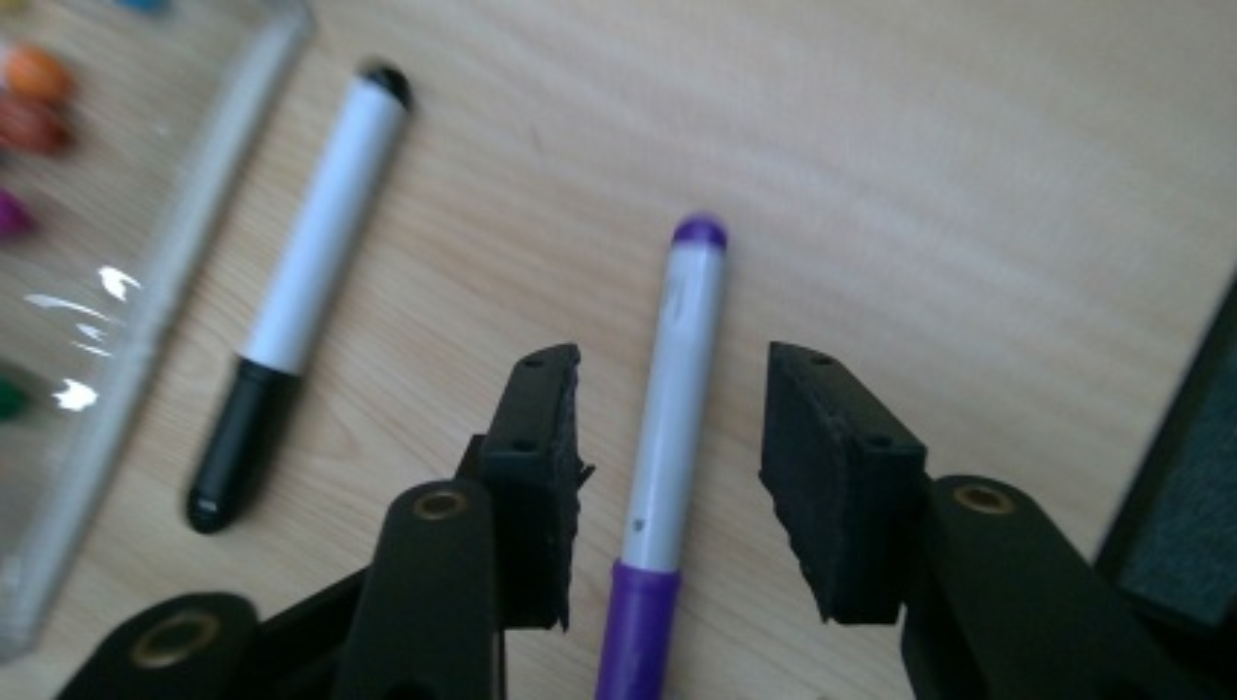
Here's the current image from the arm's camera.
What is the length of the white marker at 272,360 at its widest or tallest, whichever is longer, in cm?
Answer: 13.5 cm.
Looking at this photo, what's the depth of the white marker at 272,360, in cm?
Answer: 16.8 cm.
